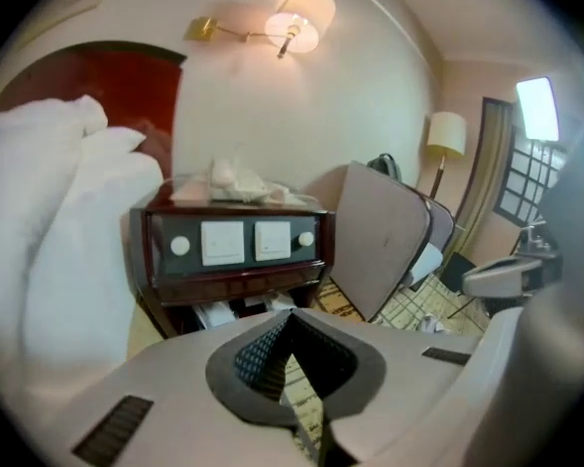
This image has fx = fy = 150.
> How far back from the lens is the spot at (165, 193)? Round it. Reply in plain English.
Looks like 30 cm.
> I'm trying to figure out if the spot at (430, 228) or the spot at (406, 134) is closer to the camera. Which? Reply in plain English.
The spot at (430, 228), by the look of it.
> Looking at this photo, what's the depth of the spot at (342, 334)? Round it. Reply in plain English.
About 6 cm.
